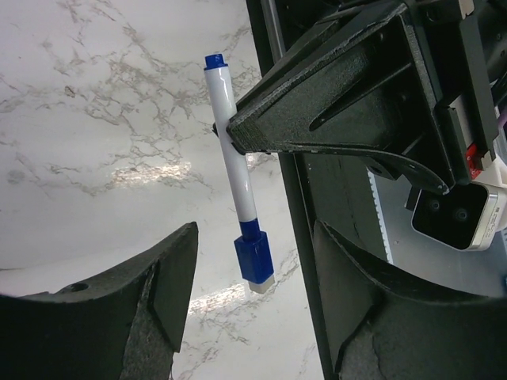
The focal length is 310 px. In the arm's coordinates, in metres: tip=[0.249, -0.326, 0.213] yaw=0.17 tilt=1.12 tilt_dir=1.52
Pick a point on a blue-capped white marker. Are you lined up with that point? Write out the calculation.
Blue-capped white marker: pixel (252, 245)
Going straight down, the gripper lands at: (254, 229)
Offset right in the picture ≈ -0.003 m
Offset up in the picture ≈ -0.008 m
Picture right, in the arm's axes = (cos(yaw), sin(yaw)) = (cos(0.17), sin(0.17)) = (0.986, 0.169)
Picture up, in the arm's axes = (-sin(yaw), cos(yaw)) = (-0.169, 0.986)
Move = offset right · picture right + offset up · picture up = -0.003 · (0.986, 0.169) + (-0.008) · (-0.169, 0.986) = (-0.002, -0.008) m
Target = tip + move = (0.249, -0.326) + (-0.002, -0.008) = (0.247, -0.334) m
Length of the move = √((-0.002)² + (-0.008)²) = 0.008 m
Lined up (within 0.02 m)? 0.008 < 0.02, so yes
